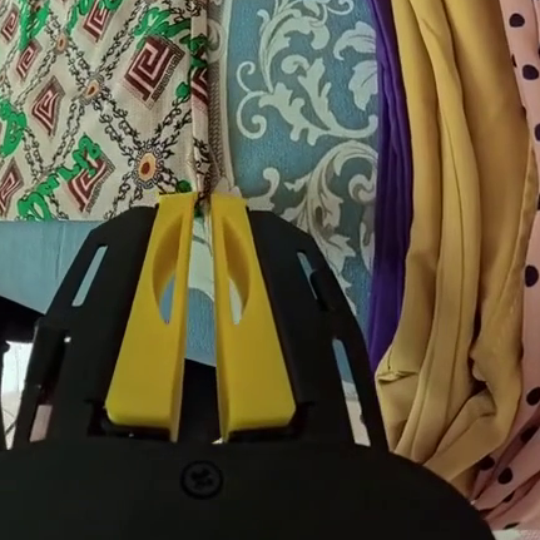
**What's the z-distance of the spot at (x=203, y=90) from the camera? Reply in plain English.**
The spot at (x=203, y=90) lies at roughly 20.7 cm from the camera.

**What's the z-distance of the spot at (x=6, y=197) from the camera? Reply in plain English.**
The spot at (x=6, y=197) lies at roughly 27.1 cm from the camera.

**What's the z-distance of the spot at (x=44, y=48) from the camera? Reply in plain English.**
The spot at (x=44, y=48) lies at roughly 25.8 cm from the camera.

